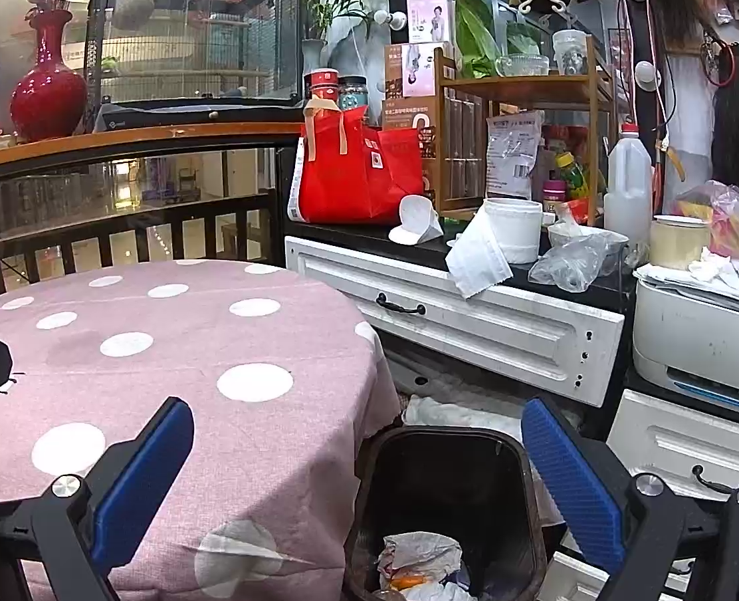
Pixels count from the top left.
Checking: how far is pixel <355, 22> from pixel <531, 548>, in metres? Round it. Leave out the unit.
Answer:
1.50
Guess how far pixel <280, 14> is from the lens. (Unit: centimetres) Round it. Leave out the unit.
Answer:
103
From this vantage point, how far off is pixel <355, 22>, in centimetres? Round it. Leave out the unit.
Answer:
118
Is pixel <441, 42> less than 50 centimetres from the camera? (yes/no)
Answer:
No
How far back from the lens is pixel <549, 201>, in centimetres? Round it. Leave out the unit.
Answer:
78
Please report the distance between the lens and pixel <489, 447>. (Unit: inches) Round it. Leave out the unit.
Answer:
21
